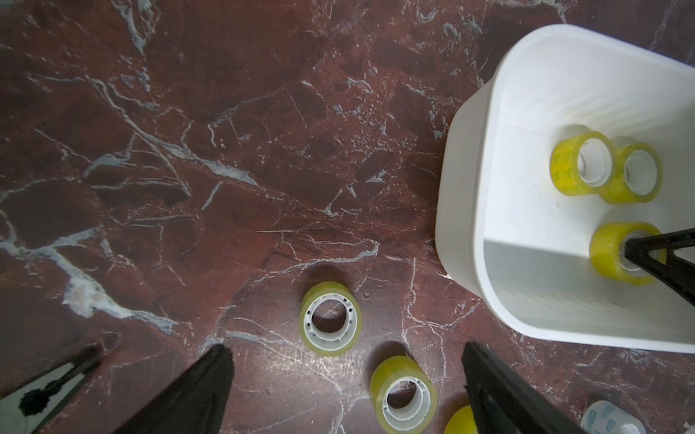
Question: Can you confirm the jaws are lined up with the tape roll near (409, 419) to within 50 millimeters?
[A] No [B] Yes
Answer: A

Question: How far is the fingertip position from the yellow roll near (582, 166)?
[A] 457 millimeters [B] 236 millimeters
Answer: B

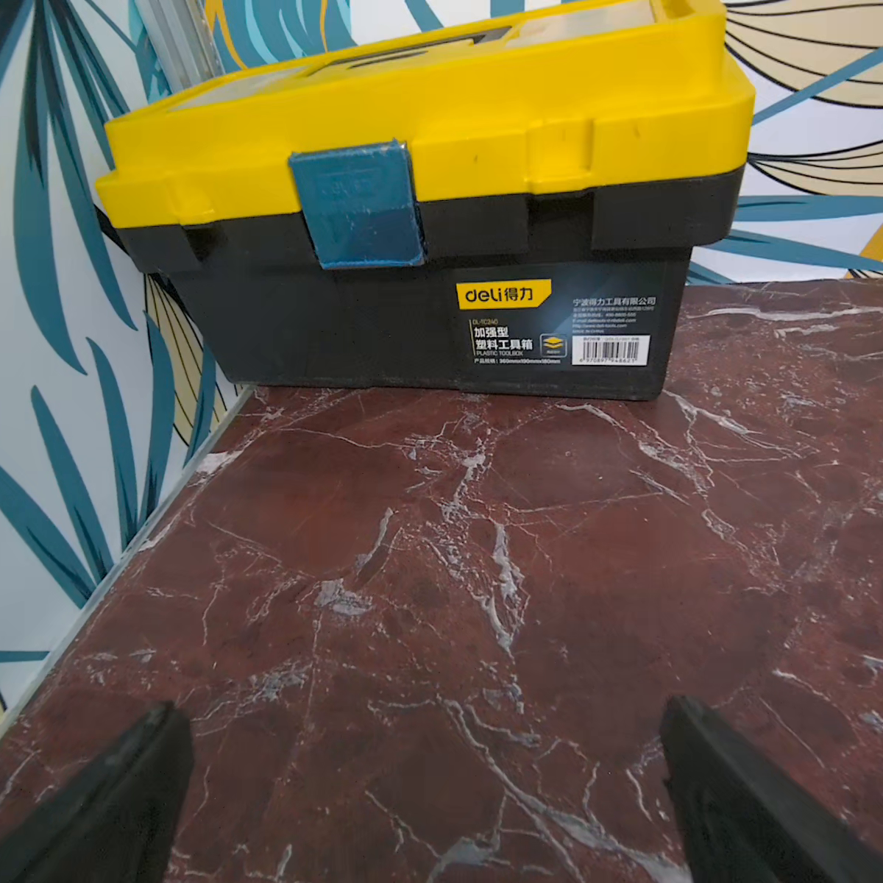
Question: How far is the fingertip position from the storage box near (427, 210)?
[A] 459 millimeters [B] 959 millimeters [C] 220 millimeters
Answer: C

